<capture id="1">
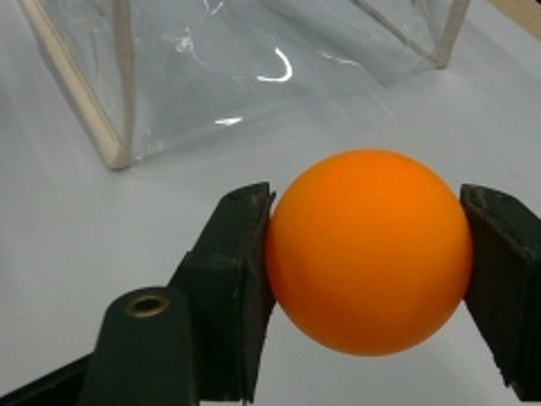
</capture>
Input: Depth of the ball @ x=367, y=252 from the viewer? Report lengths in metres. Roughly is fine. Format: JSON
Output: {"answer_m": 0.07}
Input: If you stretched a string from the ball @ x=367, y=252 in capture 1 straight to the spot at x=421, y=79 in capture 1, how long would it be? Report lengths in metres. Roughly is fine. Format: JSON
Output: {"answer_m": 0.29}
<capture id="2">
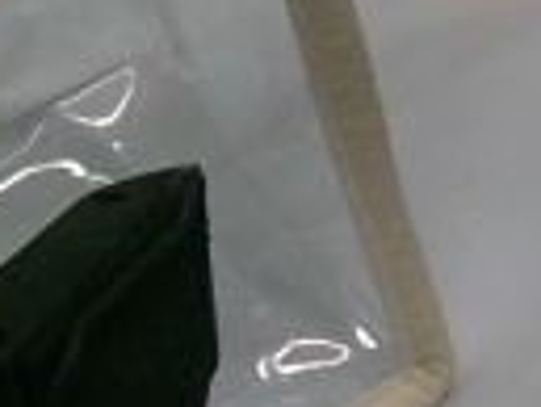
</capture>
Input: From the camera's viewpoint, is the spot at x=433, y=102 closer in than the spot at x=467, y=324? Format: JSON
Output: {"answer": false}
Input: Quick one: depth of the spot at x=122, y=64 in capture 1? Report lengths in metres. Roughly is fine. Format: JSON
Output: {"answer_m": 0.21}
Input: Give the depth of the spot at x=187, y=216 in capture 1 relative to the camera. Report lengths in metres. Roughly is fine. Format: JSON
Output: {"answer_m": 0.24}
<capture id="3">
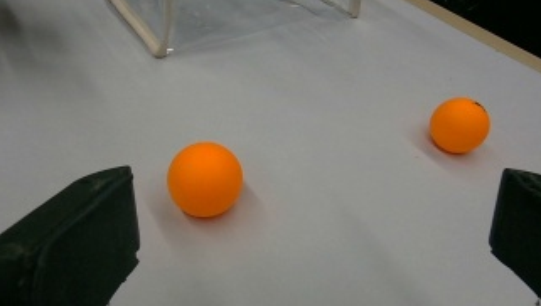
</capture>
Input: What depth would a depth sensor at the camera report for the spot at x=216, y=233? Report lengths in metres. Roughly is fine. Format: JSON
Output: {"answer_m": 0.20}
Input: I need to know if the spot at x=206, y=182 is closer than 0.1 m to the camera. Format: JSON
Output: {"answer": false}
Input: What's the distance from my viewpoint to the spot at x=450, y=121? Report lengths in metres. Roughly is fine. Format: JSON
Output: {"answer_m": 0.25}
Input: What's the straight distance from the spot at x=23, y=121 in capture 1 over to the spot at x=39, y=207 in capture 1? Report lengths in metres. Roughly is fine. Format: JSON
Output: {"answer_m": 0.06}
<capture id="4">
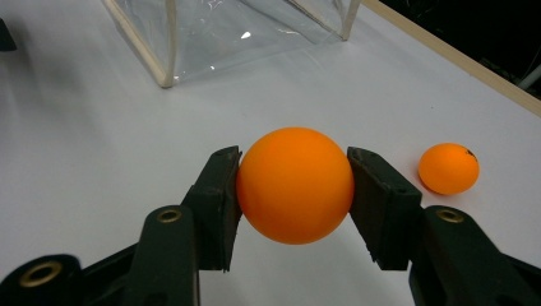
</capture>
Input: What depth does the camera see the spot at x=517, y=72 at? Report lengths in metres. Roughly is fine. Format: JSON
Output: {"answer_m": 1.43}
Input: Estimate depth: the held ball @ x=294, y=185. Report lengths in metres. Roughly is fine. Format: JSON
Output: {"answer_m": 0.08}
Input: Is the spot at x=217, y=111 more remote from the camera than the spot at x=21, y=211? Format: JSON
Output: {"answer": true}
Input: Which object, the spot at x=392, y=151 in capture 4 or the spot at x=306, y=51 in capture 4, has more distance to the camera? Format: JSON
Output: {"answer": "spot at x=306, y=51 in capture 4"}
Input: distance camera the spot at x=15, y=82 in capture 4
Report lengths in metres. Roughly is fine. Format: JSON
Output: {"answer_m": 0.22}
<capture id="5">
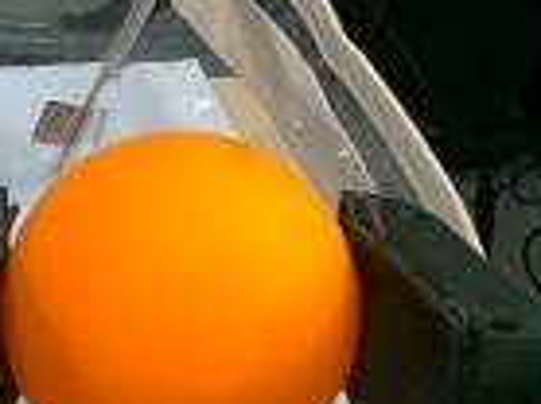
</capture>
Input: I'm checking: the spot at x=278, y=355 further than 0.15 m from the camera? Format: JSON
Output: {"answer": false}
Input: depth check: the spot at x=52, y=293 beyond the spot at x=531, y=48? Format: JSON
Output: {"answer": false}
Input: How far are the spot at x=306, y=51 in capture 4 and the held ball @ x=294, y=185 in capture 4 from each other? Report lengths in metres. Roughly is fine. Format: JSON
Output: {"answer_m": 0.28}
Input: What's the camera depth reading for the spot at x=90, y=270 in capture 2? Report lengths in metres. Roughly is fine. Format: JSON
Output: {"answer_m": 0.08}
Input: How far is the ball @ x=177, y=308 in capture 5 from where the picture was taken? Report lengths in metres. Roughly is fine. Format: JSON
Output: {"answer_m": 0.08}
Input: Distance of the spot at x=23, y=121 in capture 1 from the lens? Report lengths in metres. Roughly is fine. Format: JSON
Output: {"answer_m": 0.27}
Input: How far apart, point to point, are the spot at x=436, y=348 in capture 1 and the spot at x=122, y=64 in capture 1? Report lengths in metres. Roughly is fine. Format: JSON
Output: {"answer_m": 0.18}
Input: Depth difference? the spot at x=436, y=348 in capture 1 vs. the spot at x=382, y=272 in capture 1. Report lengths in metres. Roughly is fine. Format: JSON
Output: {"answer_m": 0.14}
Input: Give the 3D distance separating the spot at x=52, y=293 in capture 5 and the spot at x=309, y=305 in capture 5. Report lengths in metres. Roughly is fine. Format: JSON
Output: {"answer_m": 0.03}
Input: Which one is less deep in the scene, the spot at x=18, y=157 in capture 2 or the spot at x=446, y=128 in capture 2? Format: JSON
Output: {"answer": "spot at x=446, y=128 in capture 2"}
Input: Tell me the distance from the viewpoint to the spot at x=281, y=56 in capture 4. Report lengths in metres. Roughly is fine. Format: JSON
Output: {"answer_m": 0.30}
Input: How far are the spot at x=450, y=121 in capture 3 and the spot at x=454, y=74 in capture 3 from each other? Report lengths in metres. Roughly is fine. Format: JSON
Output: {"answer_m": 0.13}
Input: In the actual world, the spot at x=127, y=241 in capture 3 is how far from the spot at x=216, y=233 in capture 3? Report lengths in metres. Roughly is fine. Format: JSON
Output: {"answer_m": 0.12}
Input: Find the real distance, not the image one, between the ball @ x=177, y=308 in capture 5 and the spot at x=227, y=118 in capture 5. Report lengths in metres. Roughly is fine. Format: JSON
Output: {"answer_m": 0.46}
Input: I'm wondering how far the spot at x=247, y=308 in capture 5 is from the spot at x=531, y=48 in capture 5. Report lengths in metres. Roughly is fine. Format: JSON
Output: {"answer_m": 1.56}
